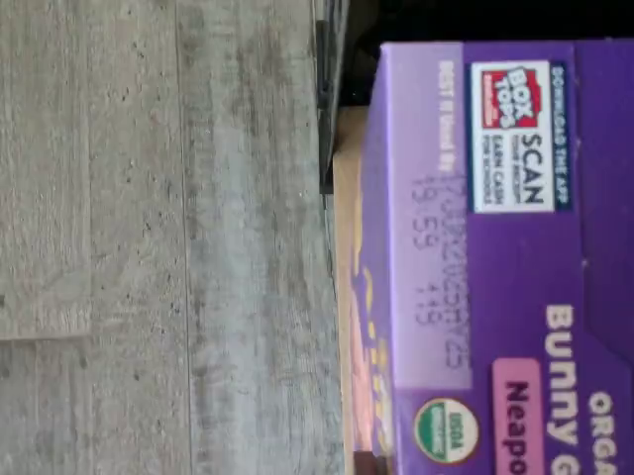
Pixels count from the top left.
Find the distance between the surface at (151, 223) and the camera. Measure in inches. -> Estimated at 14.5 in.
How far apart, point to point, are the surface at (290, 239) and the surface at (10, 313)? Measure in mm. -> 173 mm
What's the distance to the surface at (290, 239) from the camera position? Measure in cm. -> The camera is 37.1 cm from the surface at (290, 239).
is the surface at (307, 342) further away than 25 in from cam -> No.
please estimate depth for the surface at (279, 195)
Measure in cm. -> Somewhere near 37.3 cm.
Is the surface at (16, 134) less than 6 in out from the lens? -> No.
